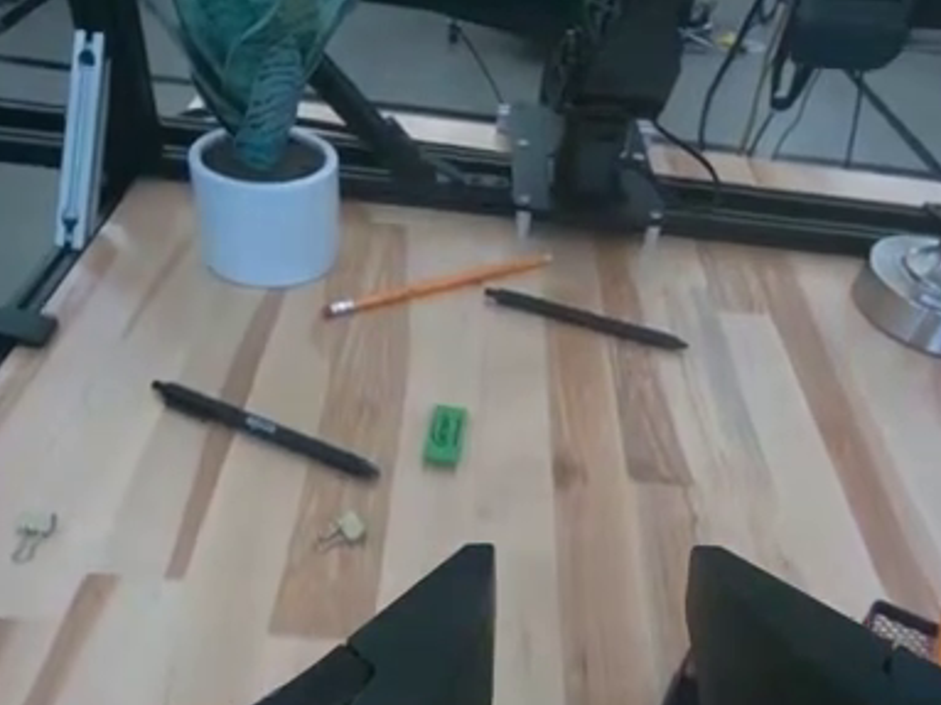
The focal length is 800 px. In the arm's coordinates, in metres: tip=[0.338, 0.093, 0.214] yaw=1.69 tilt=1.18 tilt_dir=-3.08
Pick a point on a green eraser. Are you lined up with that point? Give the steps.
Green eraser: pixel (448, 421)
Spot straight below the gripper: below the image
Offset right in the image ≈ -0.019 m
Offset up in the image ≈ 0.278 m
Image right, in the arm's axes = (cos(yaw), sin(yaw)) = (cos(1.69), sin(1.69)) = (-0.119, 0.993)
Image up, in the arm's axes = (-sin(yaw), cos(yaw)) = (-0.993, -0.119)
Move = offset right × image right + offset up × image up = -0.019 × (-0.119, 0.993) + 0.278 × (-0.993, -0.119) = (-0.274, -0.052) m
New position = tip + move = (0.338, 0.093) + (-0.274, -0.052) = (0.064, 0.041) m
Length of the move = √((-0.274)² + (-0.052)²) = 0.279 m
Lined up (within 0.02 m)? 0.279 ≥ 0.02, so no
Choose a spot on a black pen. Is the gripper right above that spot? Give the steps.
Black pen: pixel (180, 396)
Spot straight below the gripper: below the image
Offset right in the image ≈ -0.170 m
Offset up in the image ≈ 0.274 m
Image right, in the arm's axes = (cos(yaw), sin(yaw)) = (cos(1.69), sin(1.69)) = (-0.119, 0.993)
Image up, in the arm's axes = (-sin(yaw), cos(yaw)) = (-0.993, -0.119)
Move = offset right × image right + offset up × image up = -0.170 × (-0.119, 0.993) + 0.274 × (-0.993, -0.119) = (-0.252, -0.201) m
New position = tip + move = (0.338, 0.093) + (-0.252, -0.201) = (0.086, -0.108) m
Length of the move = √((-0.252)² + (-0.201)²) = 0.322 m
Lined up (within 0.02 m)? 0.322 ≥ 0.02, so no
